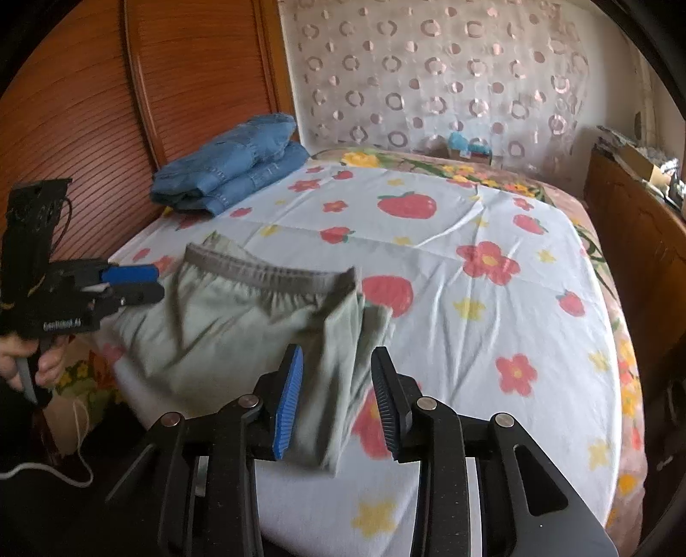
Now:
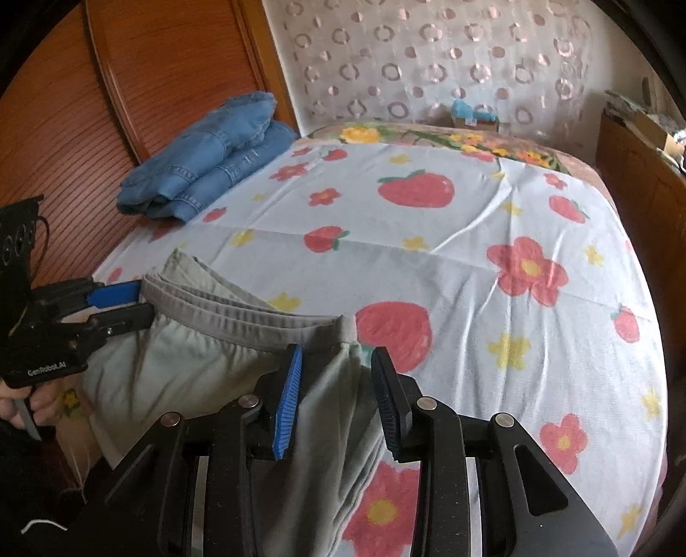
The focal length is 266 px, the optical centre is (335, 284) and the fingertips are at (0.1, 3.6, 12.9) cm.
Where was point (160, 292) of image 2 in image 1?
[205, 256]
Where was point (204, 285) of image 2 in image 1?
[240, 259]
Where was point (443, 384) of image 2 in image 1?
[421, 324]
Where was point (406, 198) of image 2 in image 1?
[399, 211]
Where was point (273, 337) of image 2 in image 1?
[302, 283]
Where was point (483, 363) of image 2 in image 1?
[450, 314]
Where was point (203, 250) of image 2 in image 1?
[234, 237]
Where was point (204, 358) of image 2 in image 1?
[245, 304]
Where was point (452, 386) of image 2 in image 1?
[428, 326]
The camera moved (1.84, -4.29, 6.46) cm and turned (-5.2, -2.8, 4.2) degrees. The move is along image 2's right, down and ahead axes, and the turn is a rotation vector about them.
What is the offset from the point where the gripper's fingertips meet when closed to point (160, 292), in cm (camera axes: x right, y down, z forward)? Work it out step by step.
Same point in image 1: (205, 256)
Lens distortion: too large to triangulate
Depth ≈ 16.1 cm
Right of the camera ≈ -12.6 cm
Down from the camera ≈ 0.6 cm
Offset = (right, down, depth) - fingertips = (-12.6, 0.6, 16.1) - (0.1, 3.6, 12.9) = (-12.7, -3.0, 3.2) cm
If I closed now, would that point be between the fingertips? no
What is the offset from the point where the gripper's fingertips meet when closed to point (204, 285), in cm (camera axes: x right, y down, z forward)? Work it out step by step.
Same point in image 1: (240, 259)
Lens distortion: too large to triangulate
Depth ≈ 19.3 cm
Right of the camera ≈ -10.5 cm
Down from the camera ≈ 0.1 cm
Offset = (right, down, depth) - fingertips = (-10.5, 0.1, 19.3) - (0.1, 3.6, 12.9) = (-10.6, -3.5, 6.4) cm
If I closed now, would that point be between the fingertips? no
